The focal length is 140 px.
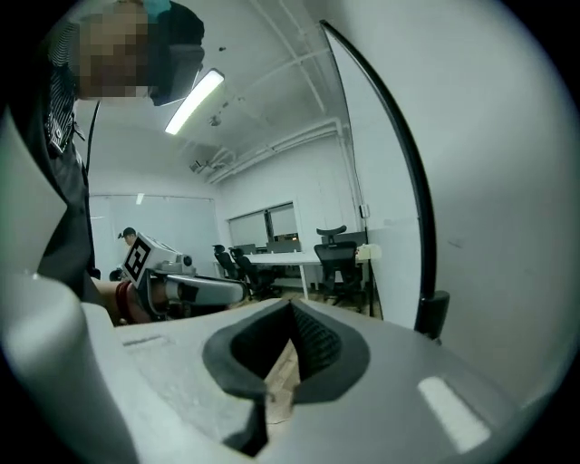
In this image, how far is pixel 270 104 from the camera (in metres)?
2.07

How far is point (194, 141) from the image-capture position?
255.2cm

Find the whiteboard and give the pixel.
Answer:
[391, 181]

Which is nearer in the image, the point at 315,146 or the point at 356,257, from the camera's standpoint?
the point at 356,257

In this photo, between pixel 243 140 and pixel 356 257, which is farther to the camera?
pixel 243 140

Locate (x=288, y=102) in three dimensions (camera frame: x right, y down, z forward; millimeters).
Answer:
(-45, -2431, 2050)

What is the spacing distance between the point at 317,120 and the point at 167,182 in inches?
137.69

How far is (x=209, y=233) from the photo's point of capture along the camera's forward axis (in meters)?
3.26

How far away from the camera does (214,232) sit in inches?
133.14

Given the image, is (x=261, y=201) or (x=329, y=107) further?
(x=261, y=201)

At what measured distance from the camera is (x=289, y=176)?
272.0cm

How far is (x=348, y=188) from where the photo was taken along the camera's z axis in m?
2.22

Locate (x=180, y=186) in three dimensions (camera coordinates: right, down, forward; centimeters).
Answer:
(-268.1, -109.3, 274.1)

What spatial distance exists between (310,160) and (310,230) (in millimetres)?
1362

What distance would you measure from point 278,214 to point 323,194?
1142mm

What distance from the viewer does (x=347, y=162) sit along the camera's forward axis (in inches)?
84.36

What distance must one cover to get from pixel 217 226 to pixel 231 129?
2.43m

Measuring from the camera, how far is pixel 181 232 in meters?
2.65
